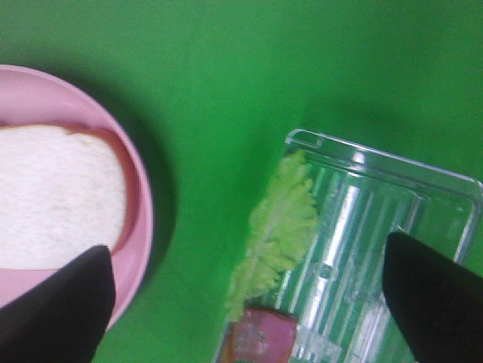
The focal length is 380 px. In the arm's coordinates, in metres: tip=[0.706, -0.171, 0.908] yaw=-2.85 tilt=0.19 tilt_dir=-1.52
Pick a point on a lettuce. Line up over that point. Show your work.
Lettuce: pixel (282, 222)
Going straight down, the gripper lands at: (226, 170)
Gap right in the image: about 0.041 m
Gap up in the image: about -0.034 m
Image right, in the arm's axes = (cos(yaw), sin(yaw)) = (cos(-2.85), sin(-2.85)) = (-0.958, -0.287)
Image up, in the arm's axes = (-sin(yaw), cos(yaw)) = (0.287, -0.958)
Move = gap right * image right + gap up * image up = 0.041 * (-0.958, -0.287) + (-0.034) * (0.287, -0.958) = (-0.049, 0.021) m
Target = tip + move = (0.706, -0.171) + (-0.049, 0.021) = (0.657, -0.150) m
Length of the move = sqrt((-0.049)^2 + 0.021^2) = 0.053 m
Lined up already (within 0.02 m)? 0.053 >= 0.02, so no
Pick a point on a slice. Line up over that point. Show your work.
Slice: pixel (68, 179)
Going straight down, the gripper lands at: (226, 170)
Gap right in the image: about -0.106 m
Gap up in the image: about -0.002 m
Image right, in the arm's axes = (cos(yaw), sin(yaw)) = (cos(-2.85), sin(-2.85)) = (-0.958, -0.287)
Image up, in the arm's axes = (-sin(yaw), cos(yaw)) = (0.287, -0.958)
Move = gap right * image right + gap up * image up = -0.106 * (-0.958, -0.287) + (-0.002) * (0.287, -0.958) = (0.101, 0.032) m
Target = tip + move = (0.706, -0.171) + (0.101, 0.032) = (0.807, -0.139) m
Length of the move = sqrt(0.101^2 + 0.032^2) = 0.106 m
Lined up already (within 0.02 m)? 0.106 >= 0.02, so no
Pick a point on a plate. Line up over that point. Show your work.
Plate: pixel (34, 96)
Going straight down, the gripper lands at: (226, 170)
Gap right in the image: about -0.134 m
Gap up in the image: about 0.053 m
Image right, in the arm's axes = (cos(yaw), sin(yaw)) = (cos(-2.85), sin(-2.85)) = (-0.958, -0.287)
Image up, in the arm's axes = (-sin(yaw), cos(yaw)) = (0.287, -0.958)
Move = gap right * image right + gap up * image up = -0.134 * (-0.958, -0.287) + 0.053 * (0.287, -0.958) = (0.144, -0.012) m
Target = tip + move = (0.706, -0.171) + (0.144, -0.012) = (0.850, -0.183) m
Length of the move = sqrt(0.144^2 + (-0.012)^2) = 0.144 m
Lined up already (within 0.02 m)? 0.144 >= 0.02, so no
